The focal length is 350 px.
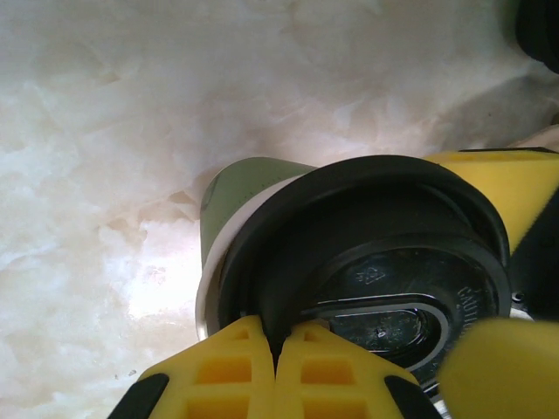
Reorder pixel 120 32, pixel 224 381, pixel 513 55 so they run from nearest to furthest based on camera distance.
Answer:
pixel 224 381, pixel 120 32, pixel 513 55

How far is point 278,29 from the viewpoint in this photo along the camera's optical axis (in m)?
0.185

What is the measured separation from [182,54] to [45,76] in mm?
64

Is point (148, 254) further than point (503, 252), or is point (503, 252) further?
point (148, 254)

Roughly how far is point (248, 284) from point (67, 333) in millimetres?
166

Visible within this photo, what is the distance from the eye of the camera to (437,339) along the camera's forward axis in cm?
9.5

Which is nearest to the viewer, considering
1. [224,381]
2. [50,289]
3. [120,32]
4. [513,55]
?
[224,381]

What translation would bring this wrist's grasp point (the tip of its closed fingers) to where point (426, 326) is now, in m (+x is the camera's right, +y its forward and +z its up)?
(0.042, 0.003, 0.002)

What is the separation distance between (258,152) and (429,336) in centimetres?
13.8

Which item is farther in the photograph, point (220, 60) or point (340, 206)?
point (220, 60)

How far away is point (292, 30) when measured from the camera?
188mm

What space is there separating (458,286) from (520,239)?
0.228 ft

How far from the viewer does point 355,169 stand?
0.270ft

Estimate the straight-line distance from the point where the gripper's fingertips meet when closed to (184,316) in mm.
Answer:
143

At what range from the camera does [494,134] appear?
10.01 inches

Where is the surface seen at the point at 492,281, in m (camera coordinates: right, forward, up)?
(0.055, 0.085, -0.017)

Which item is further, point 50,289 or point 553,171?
point 50,289

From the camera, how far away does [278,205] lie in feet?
0.268

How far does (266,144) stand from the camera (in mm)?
203

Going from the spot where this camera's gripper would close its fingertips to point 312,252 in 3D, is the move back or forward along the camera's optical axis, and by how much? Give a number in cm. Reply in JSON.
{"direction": "back", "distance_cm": 1.7}

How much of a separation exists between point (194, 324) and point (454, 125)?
22.5 cm

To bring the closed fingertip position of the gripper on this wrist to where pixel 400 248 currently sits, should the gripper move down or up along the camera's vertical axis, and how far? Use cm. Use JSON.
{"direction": "up", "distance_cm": 2.6}

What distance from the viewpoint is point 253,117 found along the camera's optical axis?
0.195 metres

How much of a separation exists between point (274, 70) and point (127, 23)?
0.253 ft

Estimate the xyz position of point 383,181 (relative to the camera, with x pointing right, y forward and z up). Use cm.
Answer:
(2.6, 8.2, 0.7)

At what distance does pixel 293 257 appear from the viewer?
79mm

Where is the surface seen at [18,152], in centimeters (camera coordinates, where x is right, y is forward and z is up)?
(-12.4, 16.5, 2.9)
